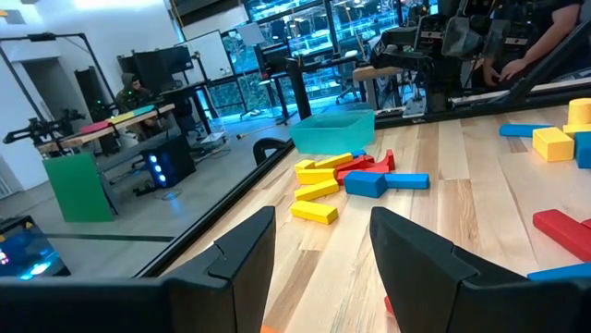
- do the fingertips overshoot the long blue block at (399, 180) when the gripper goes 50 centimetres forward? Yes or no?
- Yes
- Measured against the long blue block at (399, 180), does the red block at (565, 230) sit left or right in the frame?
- Right
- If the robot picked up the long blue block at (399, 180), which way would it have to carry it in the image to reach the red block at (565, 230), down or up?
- Down
